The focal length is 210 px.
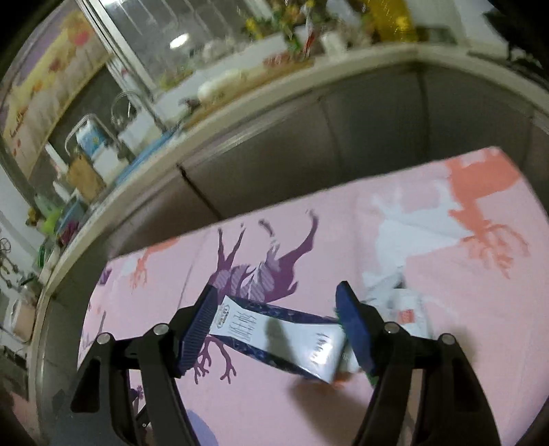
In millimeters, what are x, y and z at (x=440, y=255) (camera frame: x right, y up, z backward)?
(163, -21, -163)

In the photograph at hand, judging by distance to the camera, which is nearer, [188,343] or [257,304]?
[188,343]

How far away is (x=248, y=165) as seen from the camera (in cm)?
50.0

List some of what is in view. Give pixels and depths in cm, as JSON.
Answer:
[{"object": "carton", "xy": [285, 343], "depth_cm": 13.9}]

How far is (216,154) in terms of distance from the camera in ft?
1.506

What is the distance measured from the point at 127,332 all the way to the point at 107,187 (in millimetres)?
925

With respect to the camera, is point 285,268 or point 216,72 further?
point 216,72

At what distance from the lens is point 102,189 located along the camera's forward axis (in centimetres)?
83.2

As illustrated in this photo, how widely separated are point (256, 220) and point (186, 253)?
14.4cm

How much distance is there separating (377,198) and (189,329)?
0.244m

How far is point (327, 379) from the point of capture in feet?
0.367

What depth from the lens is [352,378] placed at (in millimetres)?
141

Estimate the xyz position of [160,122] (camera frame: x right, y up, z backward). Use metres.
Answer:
(-0.472, 0.456, -0.671)

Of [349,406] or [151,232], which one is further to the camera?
[151,232]

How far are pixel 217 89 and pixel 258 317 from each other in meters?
0.751

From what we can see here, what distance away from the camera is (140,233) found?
54.1 centimetres

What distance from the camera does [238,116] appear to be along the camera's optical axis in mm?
409

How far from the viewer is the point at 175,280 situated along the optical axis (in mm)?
323
